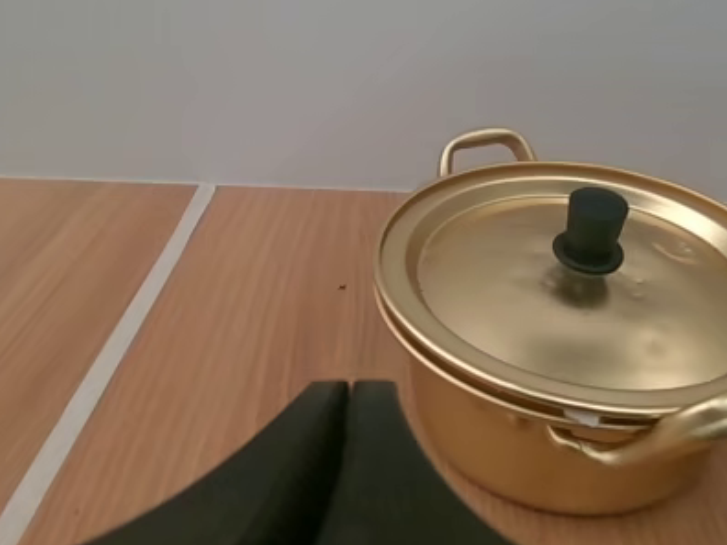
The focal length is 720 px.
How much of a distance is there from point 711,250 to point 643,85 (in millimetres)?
182

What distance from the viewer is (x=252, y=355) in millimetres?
354

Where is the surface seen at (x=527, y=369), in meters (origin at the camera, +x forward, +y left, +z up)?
(0.231, -0.054, -0.032)

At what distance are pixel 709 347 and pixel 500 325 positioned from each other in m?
0.072

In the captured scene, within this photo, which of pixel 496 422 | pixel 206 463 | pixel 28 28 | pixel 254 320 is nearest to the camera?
pixel 496 422

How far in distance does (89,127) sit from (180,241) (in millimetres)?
116

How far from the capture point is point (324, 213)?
1.538ft

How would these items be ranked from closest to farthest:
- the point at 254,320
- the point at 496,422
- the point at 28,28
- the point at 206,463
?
the point at 496,422 → the point at 206,463 → the point at 254,320 → the point at 28,28

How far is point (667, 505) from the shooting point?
0.895ft

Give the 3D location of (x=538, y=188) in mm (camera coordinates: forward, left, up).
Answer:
(332, -83, 40)

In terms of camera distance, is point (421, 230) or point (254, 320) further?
point (254, 320)

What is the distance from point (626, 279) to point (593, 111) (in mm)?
217

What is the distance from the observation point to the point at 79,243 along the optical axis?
0.441 meters

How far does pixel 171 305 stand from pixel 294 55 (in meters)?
0.174

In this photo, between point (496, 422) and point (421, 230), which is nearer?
point (496, 422)

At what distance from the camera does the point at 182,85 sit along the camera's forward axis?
466mm

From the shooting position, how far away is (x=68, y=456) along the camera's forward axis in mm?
303

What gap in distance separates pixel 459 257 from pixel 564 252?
0.042 m

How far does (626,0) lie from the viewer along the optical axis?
408mm

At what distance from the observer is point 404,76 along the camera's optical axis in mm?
448

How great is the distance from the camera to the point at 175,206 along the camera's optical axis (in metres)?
0.478

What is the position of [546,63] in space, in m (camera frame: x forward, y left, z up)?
(0.434, -0.115, 0.132)

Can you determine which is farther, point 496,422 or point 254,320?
point 254,320
